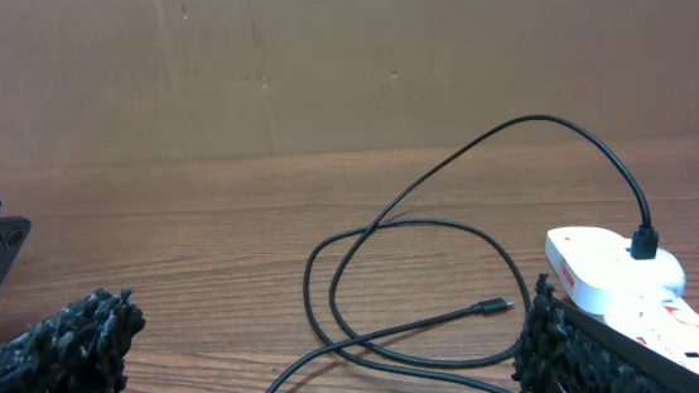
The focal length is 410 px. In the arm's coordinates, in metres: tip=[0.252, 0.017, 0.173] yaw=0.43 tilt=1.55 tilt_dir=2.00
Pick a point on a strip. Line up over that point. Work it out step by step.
Strip: pixel (617, 269)
Where the gripper would land: below the image
Gap right in the image ≈ 0.183 m
Gap up in the image ≈ 0.148 m
Image right, in the arm's axes = (cos(yaw), sin(yaw)) = (cos(0.43), sin(0.43)) = (0.909, 0.417)
Image up, in the arm's axes = (-sin(yaw), cos(yaw)) = (-0.417, 0.909)
Move = gap right · image right + gap up · image up = 0.183 · (0.909, 0.417) + 0.148 · (-0.417, 0.909) = (0.105, 0.211) m
Goal = tip + move = (0.252, 0.017) + (0.105, 0.211) = (0.357, 0.228) m
Distance to move = √(0.105² + 0.211²) = 0.236 m
Lined up before the move (within 0.02 m)? 0.236 ≥ 0.02, so no
